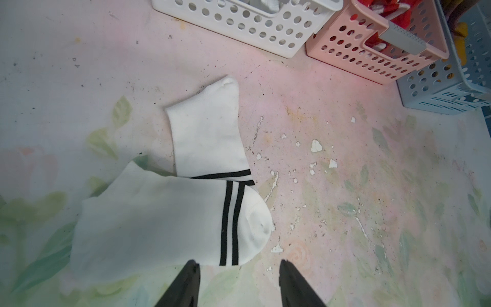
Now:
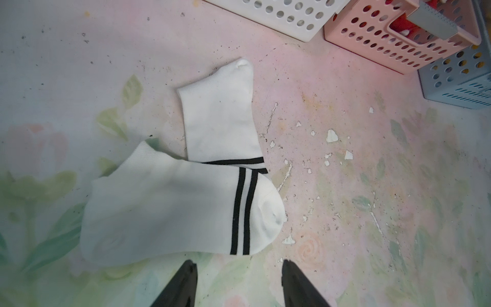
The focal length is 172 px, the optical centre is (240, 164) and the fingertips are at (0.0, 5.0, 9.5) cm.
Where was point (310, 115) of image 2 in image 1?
[294, 127]
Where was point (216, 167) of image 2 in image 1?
[203, 181]
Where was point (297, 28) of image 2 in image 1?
[280, 46]
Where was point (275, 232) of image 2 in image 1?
[263, 242]
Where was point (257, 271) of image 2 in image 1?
[246, 280]
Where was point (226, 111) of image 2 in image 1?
[213, 127]
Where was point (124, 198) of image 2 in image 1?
[114, 216]
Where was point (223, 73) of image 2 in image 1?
[209, 91]
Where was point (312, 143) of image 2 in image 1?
[297, 153]
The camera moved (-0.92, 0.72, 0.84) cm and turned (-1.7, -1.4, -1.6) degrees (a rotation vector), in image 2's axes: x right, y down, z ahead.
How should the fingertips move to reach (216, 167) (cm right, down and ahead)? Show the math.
Match in image 1: (203, 181)
Lens distortion: small
Without the rotation = (203, 181) rotated by (1.7, 1.4, 1.6) degrees = (207, 175)
Disparity in x = 207 - 216 = -9 px, too small to triangulate
Estimated depth ~ 16.6 cm
Right of the camera = (x - centre x) * depth / focal length = (216 - 240) * 16.6 / 172 = -2.3 cm
Down from the camera = (y - centre y) * depth / focal length = (167 - 164) * 16.6 / 172 = 0.3 cm
From the fingertips = (right, down, depth) - fingertips = (-2.3, 0.3, 16.6) - (0.0, 5.0, 9.5) = (-2.3, -4.7, 7.1) cm
Between the fingers? no
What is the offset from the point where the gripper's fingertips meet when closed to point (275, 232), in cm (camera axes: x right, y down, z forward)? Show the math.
Match in image 1: (263, 242)
Lens distortion: small
Without the rotation = (263, 242) rotated by (1.7, 1.4, 1.6) degrees = (265, 237)
Disparity in x = 265 - 275 = -10 px
Pixels from centre = 265 - 240 = 25 px
Depth = (focal length * move right - pixels from centre * move ahead) / disparity = (172 * (-0.92) - 25 * 0.84) / (-10) = (-158.24 - 21) / (-10) = -179.24 / (-10) = 17.9 cm
Right of the camera ~ 3.7 cm
Down from the camera ~ 6.7 cm
From the fingertips = (right, down, depth) - fingertips = (3.7, 6.7, 17.9) - (0.0, 5.0, 9.5) = (3.7, 1.7, 8.4) cm
Between the fingers? no
